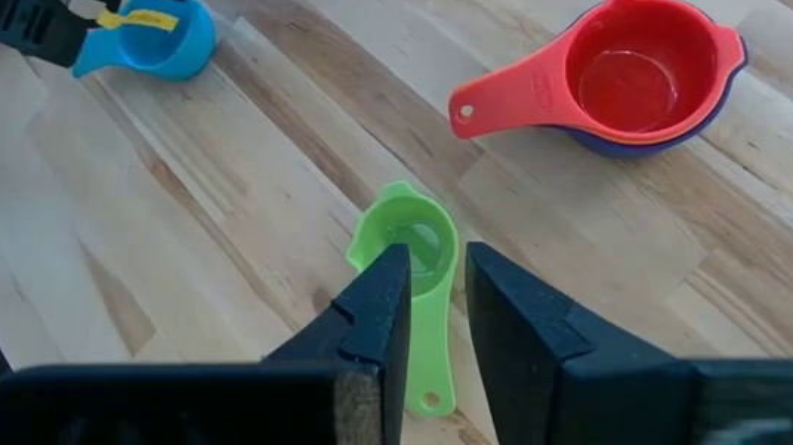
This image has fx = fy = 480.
Report fingertip-to-green measuring cup at (406, 218) range. In centimeters, please. Reply in plain English.
=> Close to 20.3 centimeters.
In the wrist cam view, is the red cup at (626, 82) up or down from where the gripper points, and by how much, in centimeters? Reply in plain English.
=> 1.0 centimeters up.
In the end effector's frame, what is the left/right and up/down move toward the light blue cup at (169, 53), in centimeters? Reply in plain English.
=> Shift 19.1 centimeters left and 1.6 centimeters up.
Relative to the hand, does the red cup at (626, 82) fall on the left or right? Reply in plain English.
=> The red cup at (626, 82)? right.
How far ahead, along the approach direction, is the red cup at (626, 82) from the gripper fingers, in centimeters? Reply in plain English.
=> Close to 19.3 centimeters.
Given the gripper's current pointing direction, how far ahead of the fingertips is the light blue cup at (169, 53), in centimeters? Reply in plain English.
=> Around 29.4 centimeters forward.
